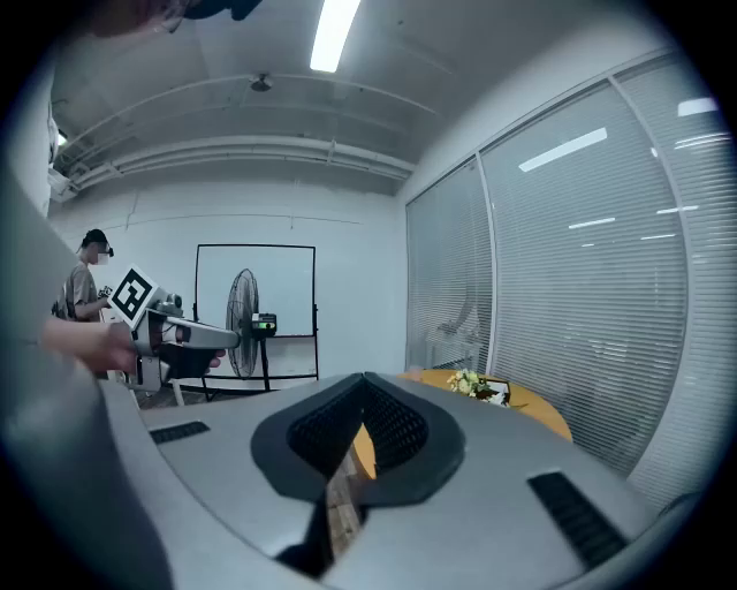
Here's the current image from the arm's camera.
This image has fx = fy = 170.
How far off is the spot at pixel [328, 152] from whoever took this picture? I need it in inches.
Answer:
61.6 inches
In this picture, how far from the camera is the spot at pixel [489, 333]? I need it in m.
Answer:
1.097 metres
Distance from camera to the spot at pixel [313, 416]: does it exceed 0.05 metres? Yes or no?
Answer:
Yes
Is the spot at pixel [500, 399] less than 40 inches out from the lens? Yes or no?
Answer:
Yes
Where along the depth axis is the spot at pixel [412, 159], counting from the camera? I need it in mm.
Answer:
1884 millimetres
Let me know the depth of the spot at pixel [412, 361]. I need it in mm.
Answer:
2038 millimetres
